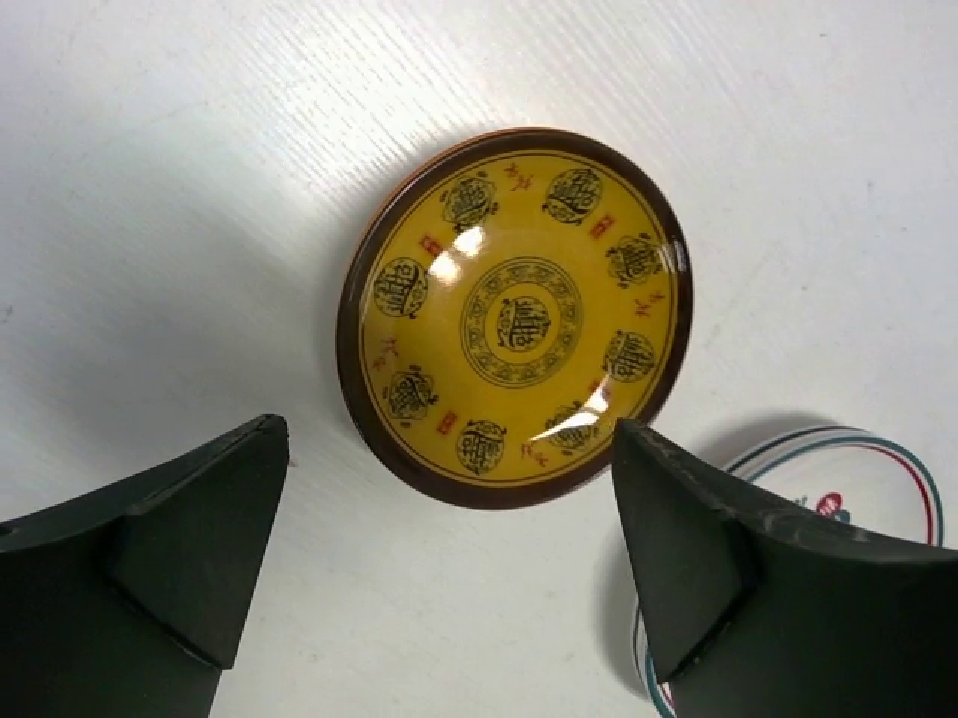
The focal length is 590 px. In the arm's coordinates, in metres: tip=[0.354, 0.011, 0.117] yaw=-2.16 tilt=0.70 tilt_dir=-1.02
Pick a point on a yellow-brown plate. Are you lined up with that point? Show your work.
Yellow-brown plate: at (517, 302)
Going straight down, the gripper lands at: (387, 356)
Offset right in the picture ≈ 0.054 m
Offset up in the picture ≈ 0.017 m
Picture right, in the arm's axes = (cos(yaw), sin(yaw)) = (cos(-2.16), sin(-2.16)) = (-0.556, -0.831)
Picture up, in the arm's axes = (-sin(yaw), cos(yaw)) = (0.831, -0.556)
Move = offset right · picture right + offset up · picture up = 0.054 · (-0.556, -0.831) + 0.017 · (0.831, -0.556) = (-0.016, -0.054) m
Goal = tip + move = (0.354, 0.011) + (-0.016, -0.054) = (0.338, -0.043) m
Length of the move = √((-0.016)² + (-0.054)²) = 0.056 m
Lined up (within 0.02 m)? 0.056 ≥ 0.02, so no
